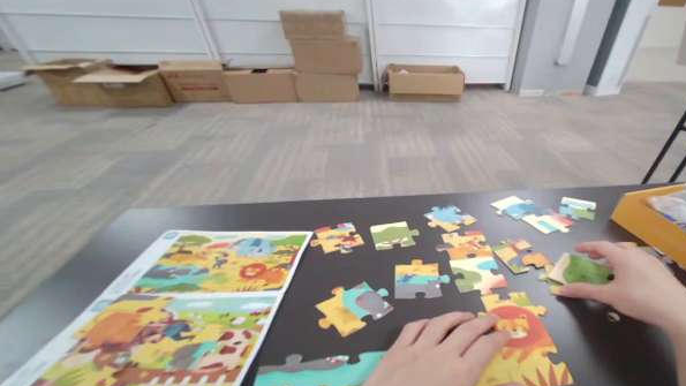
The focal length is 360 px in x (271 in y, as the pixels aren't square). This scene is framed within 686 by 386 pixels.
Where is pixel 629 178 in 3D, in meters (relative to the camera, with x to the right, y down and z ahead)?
(1.408, -0.098, 1.470)

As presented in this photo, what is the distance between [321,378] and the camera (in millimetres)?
313

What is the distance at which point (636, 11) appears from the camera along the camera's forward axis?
2.119 metres

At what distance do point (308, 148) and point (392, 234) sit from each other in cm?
170.4

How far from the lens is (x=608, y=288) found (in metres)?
0.286

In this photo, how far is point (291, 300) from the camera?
0.399 metres

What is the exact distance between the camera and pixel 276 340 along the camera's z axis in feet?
1.173

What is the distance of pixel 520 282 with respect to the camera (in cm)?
36.2

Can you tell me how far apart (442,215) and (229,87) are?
2696 mm

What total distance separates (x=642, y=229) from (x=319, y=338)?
429mm

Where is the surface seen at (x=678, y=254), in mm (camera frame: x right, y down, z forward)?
(407, 103, 346)

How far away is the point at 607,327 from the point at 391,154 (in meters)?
1.689

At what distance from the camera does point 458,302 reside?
1.168 feet

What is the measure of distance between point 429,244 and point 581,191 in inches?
56.05

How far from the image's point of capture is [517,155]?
1782 millimetres

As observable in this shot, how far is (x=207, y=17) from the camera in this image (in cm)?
273.4

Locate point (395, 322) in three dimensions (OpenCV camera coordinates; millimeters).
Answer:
(53, 168, 350)
